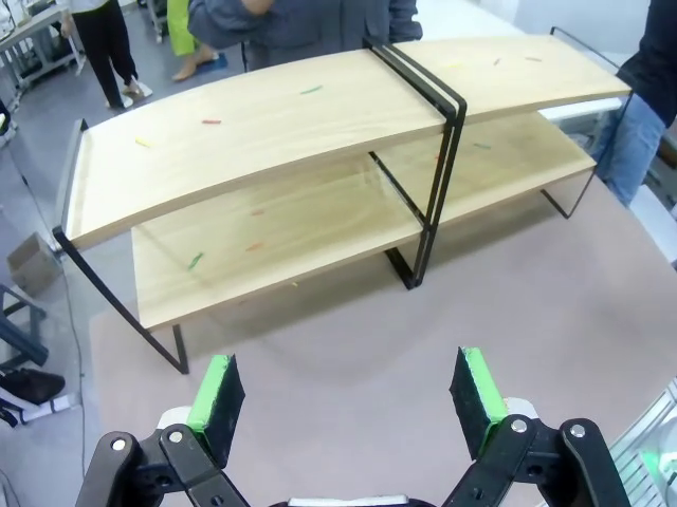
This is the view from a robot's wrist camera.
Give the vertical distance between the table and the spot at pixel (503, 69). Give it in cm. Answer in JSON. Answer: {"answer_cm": 34.0}
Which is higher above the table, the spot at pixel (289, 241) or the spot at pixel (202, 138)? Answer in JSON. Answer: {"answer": "spot at pixel (202, 138)"}
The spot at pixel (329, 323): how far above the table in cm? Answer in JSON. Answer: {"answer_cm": 0.0}
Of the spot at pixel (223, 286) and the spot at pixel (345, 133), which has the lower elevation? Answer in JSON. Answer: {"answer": "spot at pixel (223, 286)"}
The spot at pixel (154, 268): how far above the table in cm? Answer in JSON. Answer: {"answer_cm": 16.1}
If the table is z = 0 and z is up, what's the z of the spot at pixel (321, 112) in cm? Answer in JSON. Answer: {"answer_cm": 34.0}
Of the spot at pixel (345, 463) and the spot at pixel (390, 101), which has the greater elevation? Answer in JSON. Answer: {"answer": "spot at pixel (390, 101)"}
